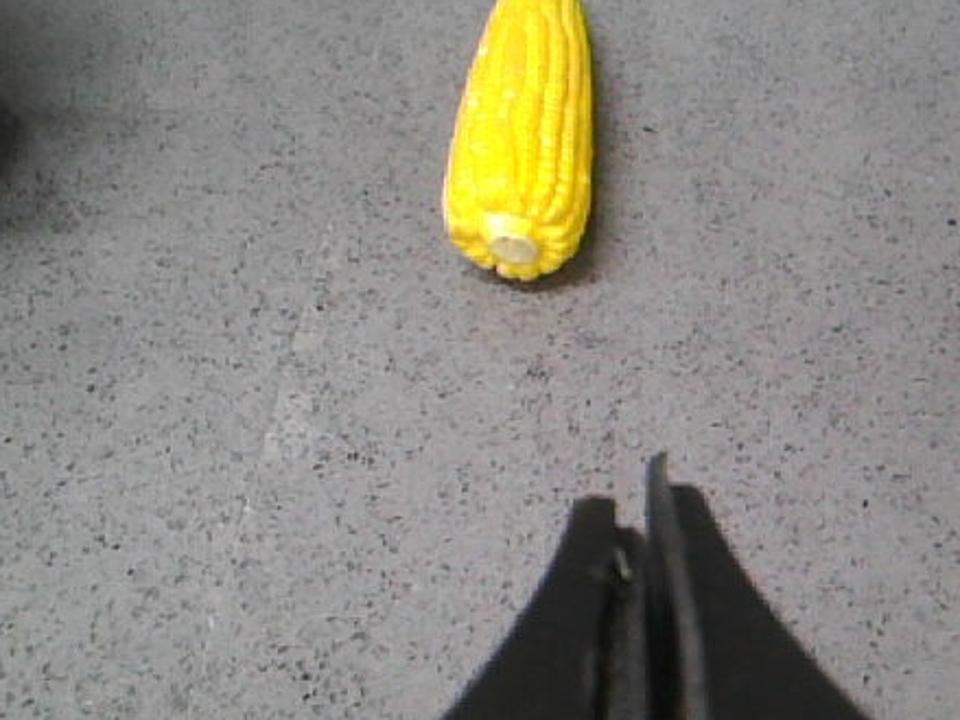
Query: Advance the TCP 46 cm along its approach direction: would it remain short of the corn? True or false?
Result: false
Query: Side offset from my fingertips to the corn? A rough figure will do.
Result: left 4 cm
